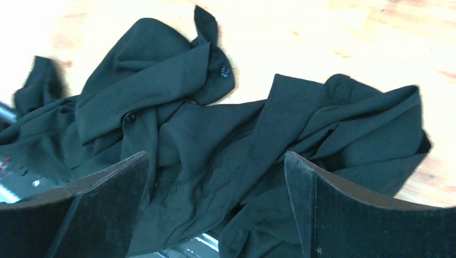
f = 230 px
how far from the black cloth near (215, 146) are the gripper tips right now
A: 7.7 cm
B: 11.5 cm
=> B
